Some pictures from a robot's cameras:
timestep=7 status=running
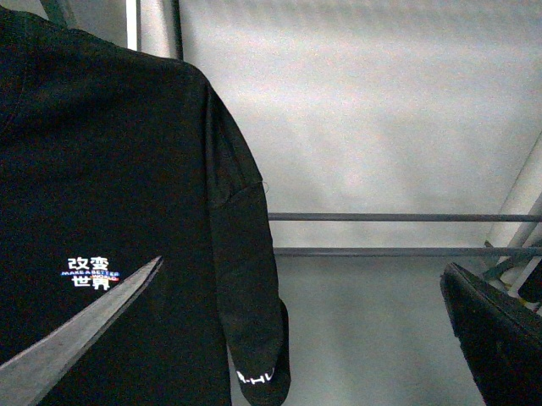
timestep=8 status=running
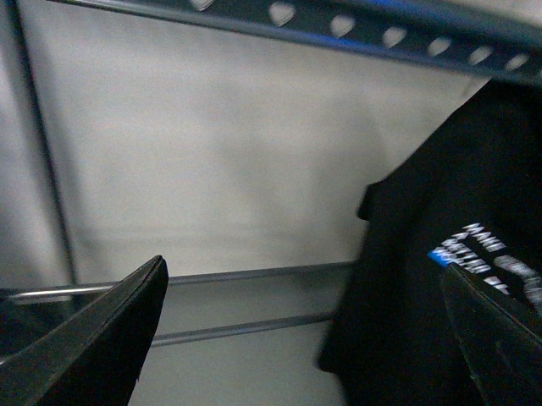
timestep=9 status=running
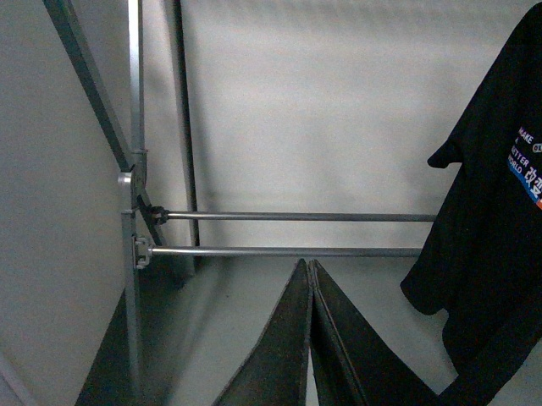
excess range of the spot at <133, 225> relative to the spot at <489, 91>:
22.1 cm
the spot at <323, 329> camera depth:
7.9 cm
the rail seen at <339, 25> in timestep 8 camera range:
28.2 cm
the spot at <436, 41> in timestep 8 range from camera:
31.2 cm
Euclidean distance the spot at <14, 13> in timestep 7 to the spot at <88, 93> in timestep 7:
6.6 cm
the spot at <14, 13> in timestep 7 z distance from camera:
23.8 cm
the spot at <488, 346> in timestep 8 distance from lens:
8.2 cm
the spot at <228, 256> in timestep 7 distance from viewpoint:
34.8 cm
